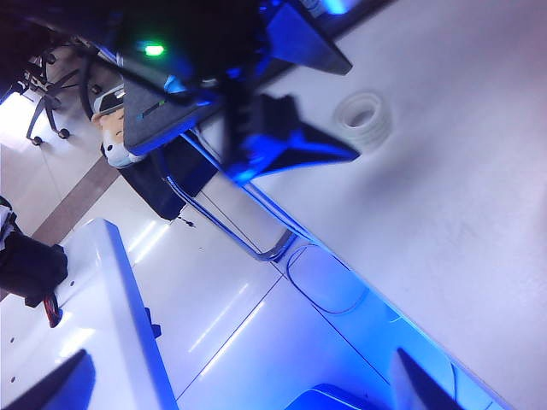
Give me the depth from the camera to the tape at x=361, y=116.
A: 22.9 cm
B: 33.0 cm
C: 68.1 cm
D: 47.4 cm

B

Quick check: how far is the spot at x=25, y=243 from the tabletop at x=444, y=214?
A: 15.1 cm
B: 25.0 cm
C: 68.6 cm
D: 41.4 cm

D

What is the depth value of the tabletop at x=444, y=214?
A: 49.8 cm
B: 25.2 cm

B

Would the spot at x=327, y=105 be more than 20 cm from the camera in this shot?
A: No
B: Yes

B

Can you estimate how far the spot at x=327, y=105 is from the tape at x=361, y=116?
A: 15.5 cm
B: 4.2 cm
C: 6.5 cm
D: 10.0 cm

B

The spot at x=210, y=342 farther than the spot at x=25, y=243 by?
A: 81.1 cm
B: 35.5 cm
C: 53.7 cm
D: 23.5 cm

A

